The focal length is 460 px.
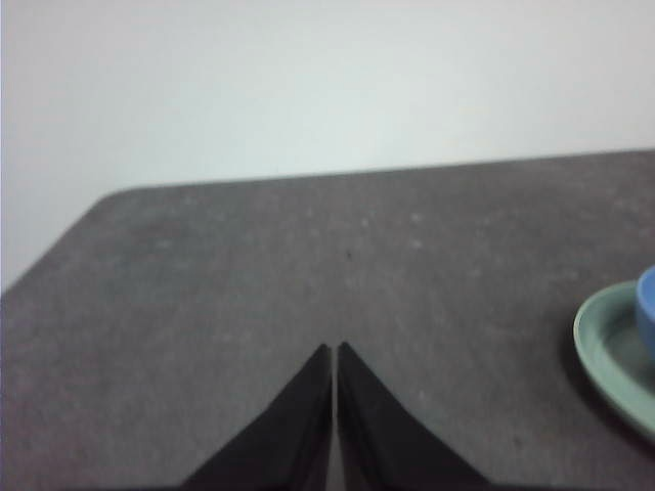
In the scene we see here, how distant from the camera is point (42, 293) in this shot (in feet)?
1.48

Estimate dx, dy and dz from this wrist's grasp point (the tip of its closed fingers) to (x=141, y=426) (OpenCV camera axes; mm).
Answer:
(-125, 86, 176)

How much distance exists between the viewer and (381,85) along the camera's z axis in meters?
0.68

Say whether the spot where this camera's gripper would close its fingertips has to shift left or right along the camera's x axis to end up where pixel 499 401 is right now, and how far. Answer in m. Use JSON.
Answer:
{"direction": "right", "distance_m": 0.106}

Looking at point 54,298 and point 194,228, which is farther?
point 194,228

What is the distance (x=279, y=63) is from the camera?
2.153 feet

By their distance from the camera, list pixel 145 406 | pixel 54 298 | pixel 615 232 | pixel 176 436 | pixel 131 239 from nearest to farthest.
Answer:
1. pixel 176 436
2. pixel 145 406
3. pixel 54 298
4. pixel 615 232
5. pixel 131 239

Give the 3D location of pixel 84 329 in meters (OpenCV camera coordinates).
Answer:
(-0.211, 0.071, 0.393)

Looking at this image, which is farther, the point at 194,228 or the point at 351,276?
the point at 194,228

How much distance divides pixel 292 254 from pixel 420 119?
339mm

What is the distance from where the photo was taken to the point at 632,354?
0.33m

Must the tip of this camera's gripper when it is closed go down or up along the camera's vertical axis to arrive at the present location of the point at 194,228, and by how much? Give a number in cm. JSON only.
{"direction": "up", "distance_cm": 5.1}

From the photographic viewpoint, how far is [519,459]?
0.27 m

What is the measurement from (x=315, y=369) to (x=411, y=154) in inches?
26.03

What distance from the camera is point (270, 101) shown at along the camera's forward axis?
675 mm

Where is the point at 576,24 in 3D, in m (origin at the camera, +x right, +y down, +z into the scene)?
(0.347, -0.320, 0.671)

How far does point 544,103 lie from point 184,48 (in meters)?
0.54

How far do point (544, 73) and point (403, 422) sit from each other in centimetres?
74.4

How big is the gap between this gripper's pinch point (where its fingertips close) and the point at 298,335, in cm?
25.7

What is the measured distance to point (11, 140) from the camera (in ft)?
2.18

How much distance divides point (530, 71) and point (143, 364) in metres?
0.65

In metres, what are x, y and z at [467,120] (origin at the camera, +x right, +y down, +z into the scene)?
(0.203, -0.194, 0.717)

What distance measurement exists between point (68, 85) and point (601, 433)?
722 mm

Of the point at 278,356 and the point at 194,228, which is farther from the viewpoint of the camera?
the point at 194,228

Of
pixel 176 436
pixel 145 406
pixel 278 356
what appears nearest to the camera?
pixel 176 436

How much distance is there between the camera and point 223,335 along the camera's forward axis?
0.38 metres

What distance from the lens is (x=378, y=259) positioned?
0.48m
